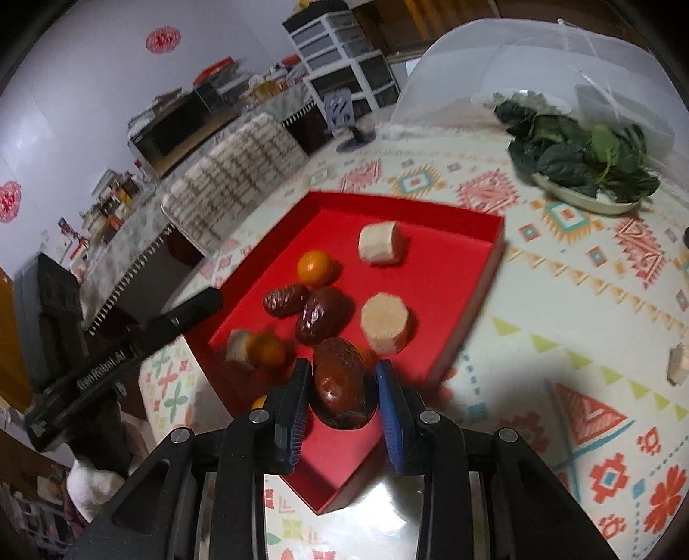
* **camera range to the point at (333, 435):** 6.4 inches
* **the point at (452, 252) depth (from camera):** 8.1 inches
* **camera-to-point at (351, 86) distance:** 41.6 inches
